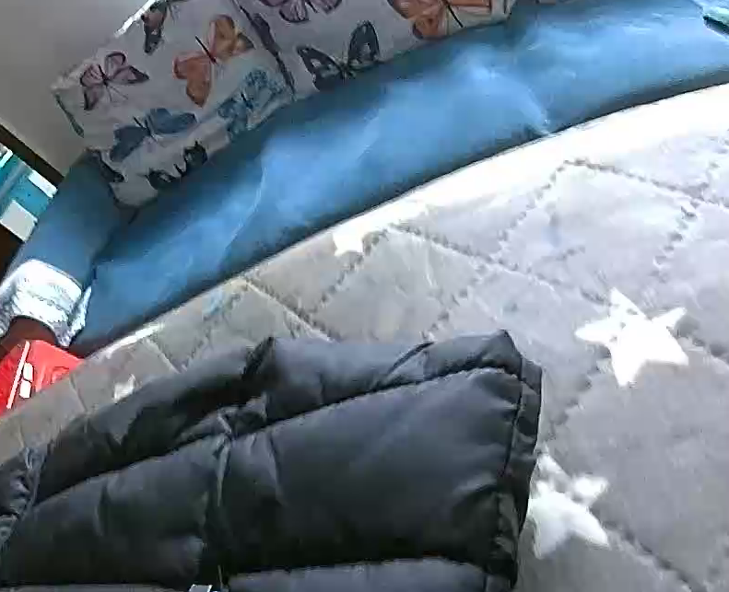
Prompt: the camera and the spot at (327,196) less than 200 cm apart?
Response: Yes.

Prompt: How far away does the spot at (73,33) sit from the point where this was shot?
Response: It's about 150.4 cm away.

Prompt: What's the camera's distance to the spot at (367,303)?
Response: Maybe 19.3 cm.

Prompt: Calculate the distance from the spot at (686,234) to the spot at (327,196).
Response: The distance is about 86.4 cm.

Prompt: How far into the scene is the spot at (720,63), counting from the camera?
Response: Estimated at 72.2 cm.

